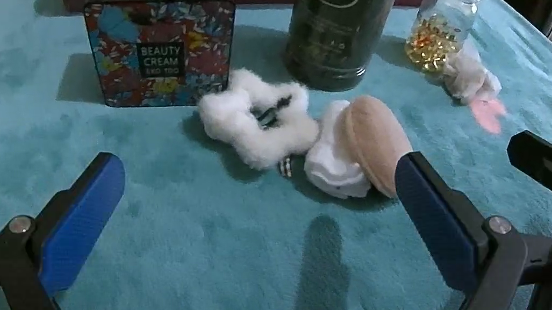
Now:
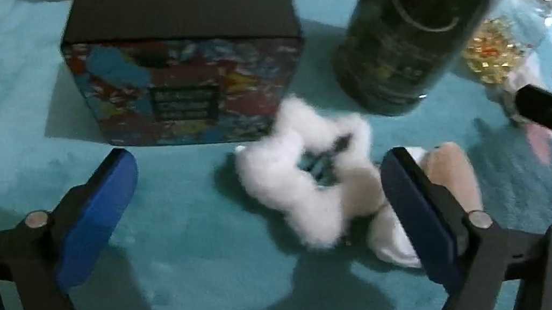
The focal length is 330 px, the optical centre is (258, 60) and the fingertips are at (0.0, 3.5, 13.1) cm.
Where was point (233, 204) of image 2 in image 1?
[197, 144]
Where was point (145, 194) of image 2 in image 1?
[129, 135]
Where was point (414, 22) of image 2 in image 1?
[327, 2]
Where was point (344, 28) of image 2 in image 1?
[288, 27]
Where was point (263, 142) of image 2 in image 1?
[218, 93]
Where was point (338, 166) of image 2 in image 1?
[280, 117]
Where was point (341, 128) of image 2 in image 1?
[283, 91]
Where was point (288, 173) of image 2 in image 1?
[235, 110]
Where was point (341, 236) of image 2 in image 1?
[280, 162]
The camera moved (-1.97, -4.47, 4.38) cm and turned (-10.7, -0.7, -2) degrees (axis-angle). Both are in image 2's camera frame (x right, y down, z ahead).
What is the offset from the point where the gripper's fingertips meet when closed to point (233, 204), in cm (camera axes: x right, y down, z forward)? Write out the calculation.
Same point in image 1: (197, 144)
Lens distortion: small
Corrected for the turn = (197, 144) rotated by (10.7, 0.7, 2) degrees = (201, 79)
Disparity in y = 79 − 204 = -125 px
Pixels from centre = 79 − 60 = 19 px
Depth = (focal length × move down − pixels from centre × move ahead) / disparity = (330 × (-4.47) − 19 × 4.38) / (-125) = (-1475.1 − 83.22) / (-125) = -1558.32 / (-125) = 12.5 cm
Right of the camera ≈ -1.0 cm
Down from the camera ≈ 5.9 cm
Offset = (right, down, depth) − fingertips = (-1.0, 5.9, 12.5) − (0.0, 3.5, 13.1) = (-1.0, 2.4, -0.6) cm
Would closing now pinch that exact spot? no
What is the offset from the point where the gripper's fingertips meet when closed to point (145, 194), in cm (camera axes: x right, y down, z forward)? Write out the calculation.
Same point in image 1: (129, 135)
Lens distortion: large, but it mostly cancels out here
Corrected for the turn = (129, 135) rotated by (10.7, 0.7, 2) degrees = (135, 68)
Disparity in y = 68 − 194 = -126 px
Pixels from centre = 68 − 60 = 8 px
Depth = (focal length × move down − pixels from centre × move ahead) / disparity = (330 × (-4.47) − 8 × 4.38) / (-126) = (-1475.1 − 35.04) / (-126) = -1510.14 / (-126) = 12.0 cm
Right of the camera ≈ -4.6 cm
Down from the camera ≈ 5.4 cm
Offset = (right, down, depth) − fingertips = (-4.6, 5.4, 12.0) − (0.0, 3.5, 13.1) = (-4.6, 1.9, -1.1) cm
Would closing now pinch that exact spot? maybe
